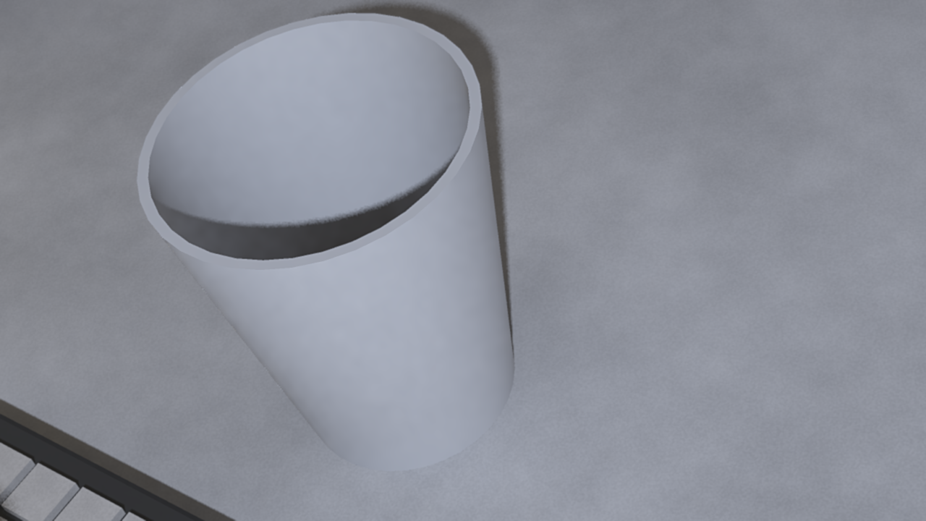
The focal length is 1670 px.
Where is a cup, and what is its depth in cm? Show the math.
Position in the image: (329, 177)
Endpoints: (235, 47), (509, 394)
Span in pixels = √((509 − 235)² + (394 − 47)²) = 442 px
Physical span ≈ 12.6 cm
Distance from the camera = focal length × physical span ÷ span in pixels = 1670 × 12.6 ÷ 442 = 47.6 cm
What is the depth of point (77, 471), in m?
0.486
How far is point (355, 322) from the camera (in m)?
0.413
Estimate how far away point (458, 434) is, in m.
0.470
